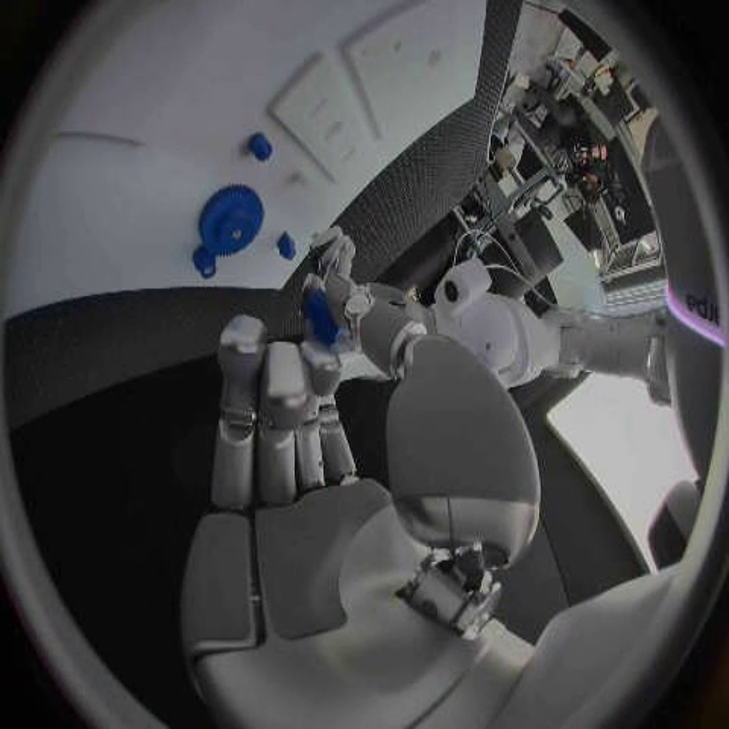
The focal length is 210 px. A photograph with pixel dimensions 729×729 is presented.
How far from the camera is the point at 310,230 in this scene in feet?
0.808

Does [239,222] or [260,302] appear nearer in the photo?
[239,222]

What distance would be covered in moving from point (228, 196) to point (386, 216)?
0.297 meters

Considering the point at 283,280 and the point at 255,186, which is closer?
the point at 255,186

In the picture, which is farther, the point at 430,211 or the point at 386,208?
the point at 430,211

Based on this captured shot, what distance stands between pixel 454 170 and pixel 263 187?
38.0 cm

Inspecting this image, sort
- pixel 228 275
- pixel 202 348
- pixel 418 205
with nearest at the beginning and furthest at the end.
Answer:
pixel 228 275
pixel 202 348
pixel 418 205

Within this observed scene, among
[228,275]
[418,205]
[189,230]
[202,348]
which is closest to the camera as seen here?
[189,230]

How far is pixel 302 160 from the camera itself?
14.9 cm

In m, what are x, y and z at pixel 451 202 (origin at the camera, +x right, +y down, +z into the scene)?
(0.256, -0.351, 0.463)

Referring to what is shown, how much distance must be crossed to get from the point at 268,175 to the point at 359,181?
0.125 meters

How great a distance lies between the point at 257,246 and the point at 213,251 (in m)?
0.065

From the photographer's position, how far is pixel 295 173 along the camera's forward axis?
6.22 inches

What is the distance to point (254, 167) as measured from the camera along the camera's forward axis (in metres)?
0.125

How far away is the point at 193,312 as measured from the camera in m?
0.206

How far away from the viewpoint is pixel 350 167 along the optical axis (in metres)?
0.190

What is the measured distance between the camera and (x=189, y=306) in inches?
7.58

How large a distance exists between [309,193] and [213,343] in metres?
0.252

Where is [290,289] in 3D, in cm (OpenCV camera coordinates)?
(-12.1, -10.6, 35.0)

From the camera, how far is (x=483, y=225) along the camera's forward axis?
881 mm

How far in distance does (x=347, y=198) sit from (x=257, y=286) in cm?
15.9

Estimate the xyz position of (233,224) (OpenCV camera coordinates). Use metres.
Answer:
(-0.103, -0.092, 0.136)

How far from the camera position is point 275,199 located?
0.554 feet
